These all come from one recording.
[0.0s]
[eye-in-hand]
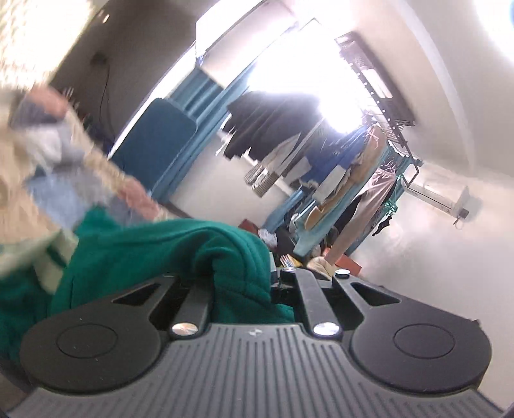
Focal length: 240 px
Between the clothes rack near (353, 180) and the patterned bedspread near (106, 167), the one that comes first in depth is the patterned bedspread.
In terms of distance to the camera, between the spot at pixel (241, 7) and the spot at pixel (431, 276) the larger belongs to the spot at pixel (431, 276).
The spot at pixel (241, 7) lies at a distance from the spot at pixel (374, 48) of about 115 centimeters.
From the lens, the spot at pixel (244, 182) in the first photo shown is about 259 centimeters away.
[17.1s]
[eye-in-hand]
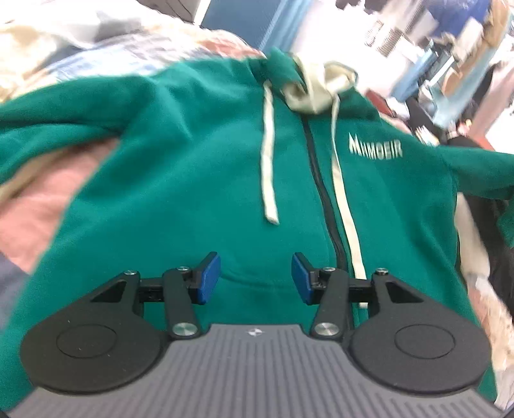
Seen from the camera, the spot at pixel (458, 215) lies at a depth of 37 centimeters.
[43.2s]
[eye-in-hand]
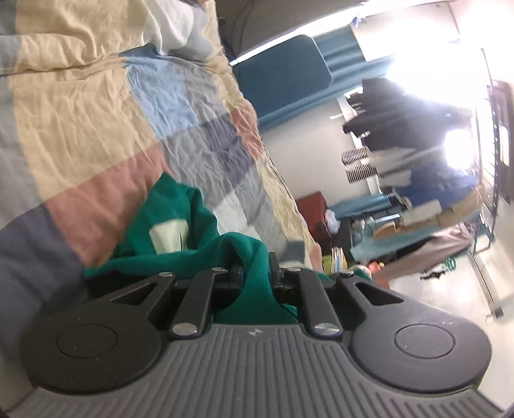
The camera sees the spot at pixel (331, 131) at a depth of 229 centimeters.
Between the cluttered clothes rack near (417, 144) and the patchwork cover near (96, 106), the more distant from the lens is the cluttered clothes rack.
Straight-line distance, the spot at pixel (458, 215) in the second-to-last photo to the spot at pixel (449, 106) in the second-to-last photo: 128 centimeters.
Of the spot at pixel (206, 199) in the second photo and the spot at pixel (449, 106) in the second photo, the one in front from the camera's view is the spot at pixel (206, 199) in the second photo.
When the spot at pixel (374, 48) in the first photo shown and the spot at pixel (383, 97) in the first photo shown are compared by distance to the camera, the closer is the spot at pixel (374, 48) in the first photo shown.
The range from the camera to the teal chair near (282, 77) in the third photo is 127 centimeters.
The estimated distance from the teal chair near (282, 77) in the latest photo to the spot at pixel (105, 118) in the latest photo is 118 centimeters.
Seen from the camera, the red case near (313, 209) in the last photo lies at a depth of 242 centimeters.
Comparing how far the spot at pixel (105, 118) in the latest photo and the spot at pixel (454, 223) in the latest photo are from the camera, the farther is the spot at pixel (454, 223) in the latest photo.
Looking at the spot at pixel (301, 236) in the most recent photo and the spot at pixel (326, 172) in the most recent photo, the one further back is the spot at pixel (326, 172) in the most recent photo.
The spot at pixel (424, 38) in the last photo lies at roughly 141 centimeters from the camera.
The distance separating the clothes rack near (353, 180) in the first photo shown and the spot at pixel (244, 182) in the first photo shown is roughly 118 centimeters.
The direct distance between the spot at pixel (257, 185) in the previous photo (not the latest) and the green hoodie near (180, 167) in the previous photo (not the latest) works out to 9 centimeters.
